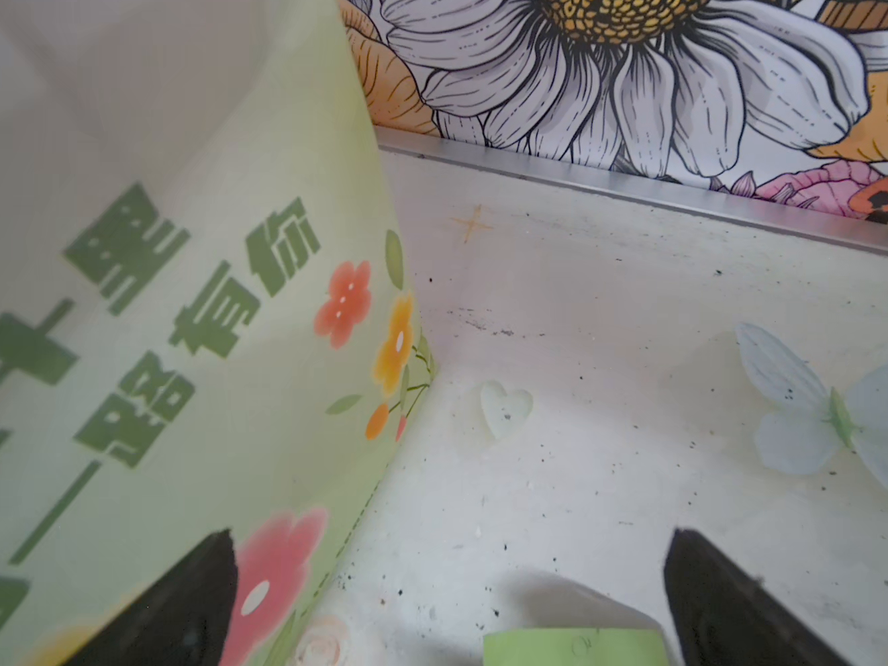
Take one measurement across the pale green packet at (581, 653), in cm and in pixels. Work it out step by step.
Real size ≈ 8.8 cm
Edges: (483, 653), (667, 653)
Size in the image = 667 - 483 = 184 px
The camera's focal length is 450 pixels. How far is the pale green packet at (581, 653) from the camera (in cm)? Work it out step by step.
Depth = focal length * real size / size in the image = 450 * 8.8 / 184 = 21.5 cm
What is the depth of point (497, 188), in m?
0.364
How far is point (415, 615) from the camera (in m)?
0.237
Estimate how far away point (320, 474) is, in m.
0.173
